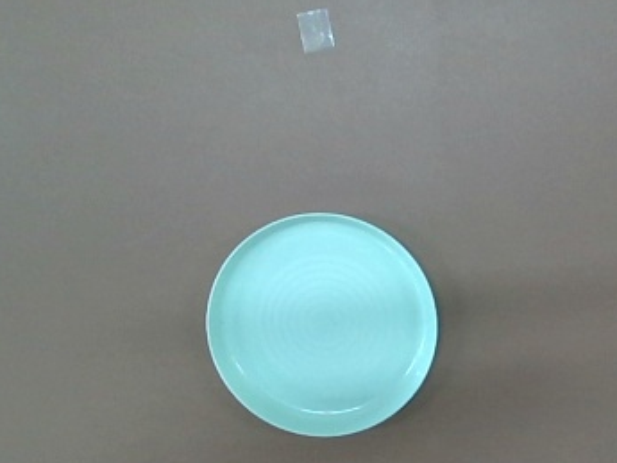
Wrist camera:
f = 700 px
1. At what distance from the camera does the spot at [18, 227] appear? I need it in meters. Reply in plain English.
The camera is separated from the spot at [18, 227] by 0.599 m.
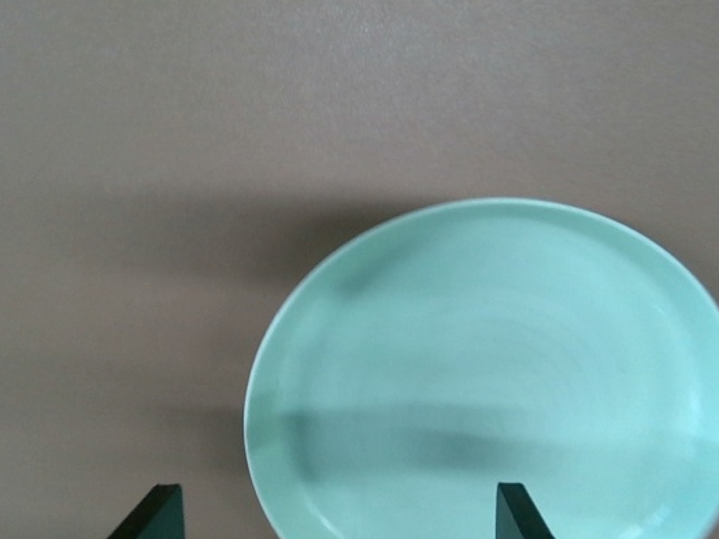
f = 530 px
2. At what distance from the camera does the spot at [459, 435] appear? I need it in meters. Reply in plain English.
The camera is separated from the spot at [459, 435] by 0.215 m.
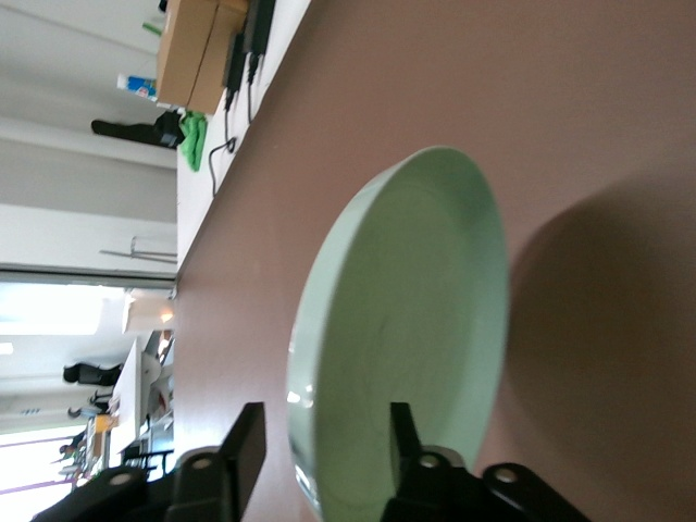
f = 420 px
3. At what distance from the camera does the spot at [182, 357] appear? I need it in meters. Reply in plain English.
The camera is separated from the spot at [182, 357] by 1.132 m.
